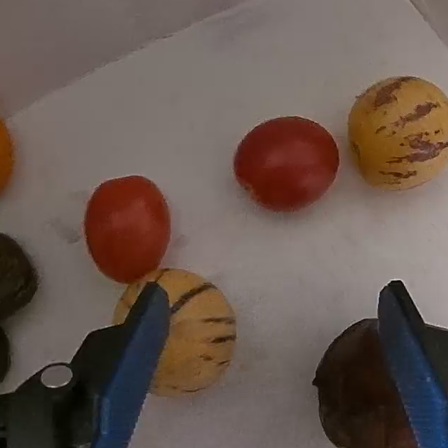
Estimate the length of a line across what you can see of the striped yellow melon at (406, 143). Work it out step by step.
True size ≈ 4.1 cm
Endpoints: (385, 79), (420, 184)
Size in pixels = √((420 - 385)² + (184 - 79)²) = 111 px
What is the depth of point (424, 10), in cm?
20.0
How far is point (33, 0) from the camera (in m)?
0.135
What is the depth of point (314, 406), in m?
0.159
